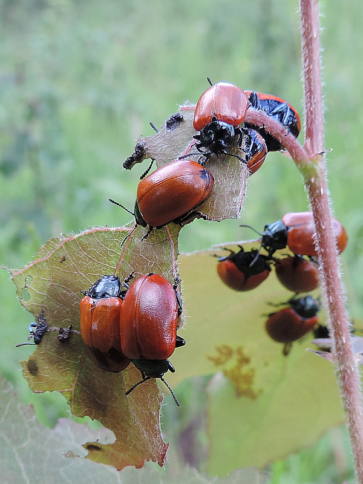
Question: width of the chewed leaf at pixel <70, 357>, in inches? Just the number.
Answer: 0.5

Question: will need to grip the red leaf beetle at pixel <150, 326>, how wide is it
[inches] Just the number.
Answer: 0.2

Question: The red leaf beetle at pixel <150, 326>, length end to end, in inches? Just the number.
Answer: 0.4

